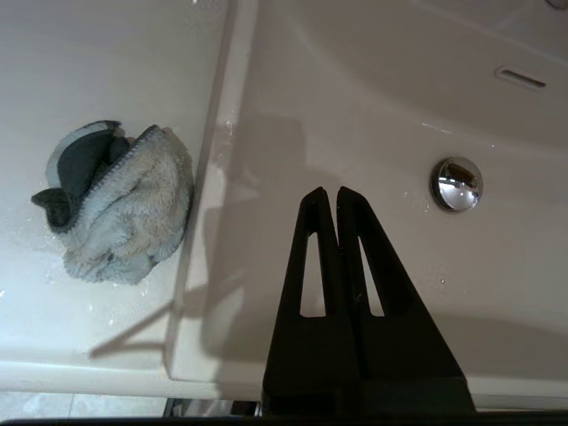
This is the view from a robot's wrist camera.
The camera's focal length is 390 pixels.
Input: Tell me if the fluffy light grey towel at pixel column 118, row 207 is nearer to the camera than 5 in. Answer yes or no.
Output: No.
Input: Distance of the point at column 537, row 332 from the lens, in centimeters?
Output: Looks like 44.5 cm.
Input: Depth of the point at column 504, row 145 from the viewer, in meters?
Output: I'd estimate 0.480 m.
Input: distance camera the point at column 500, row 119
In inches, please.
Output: Roughly 18.2 in from the viewpoint.
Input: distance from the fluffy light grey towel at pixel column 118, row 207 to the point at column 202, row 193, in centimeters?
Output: Approximately 5.2 cm.
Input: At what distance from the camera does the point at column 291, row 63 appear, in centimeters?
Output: Roughly 37.6 cm from the viewpoint.
